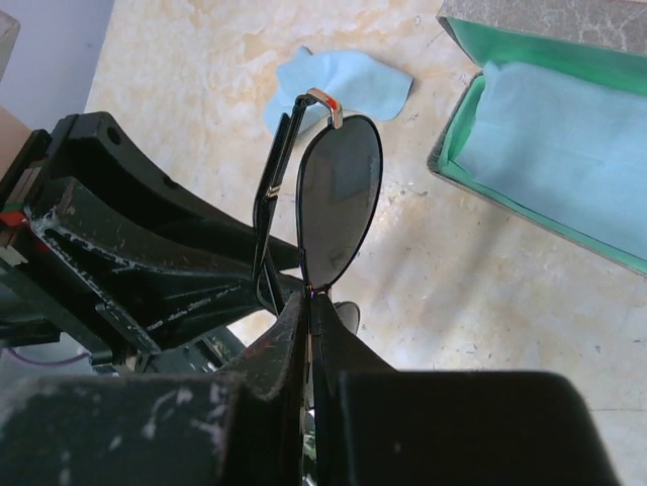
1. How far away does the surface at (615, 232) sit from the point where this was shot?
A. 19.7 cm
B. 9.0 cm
A
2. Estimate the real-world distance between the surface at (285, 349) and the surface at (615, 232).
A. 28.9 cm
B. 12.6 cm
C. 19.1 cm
C
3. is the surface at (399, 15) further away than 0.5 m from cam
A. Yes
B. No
B
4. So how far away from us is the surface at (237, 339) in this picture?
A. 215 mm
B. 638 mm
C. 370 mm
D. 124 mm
C
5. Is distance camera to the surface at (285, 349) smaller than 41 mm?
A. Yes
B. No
B
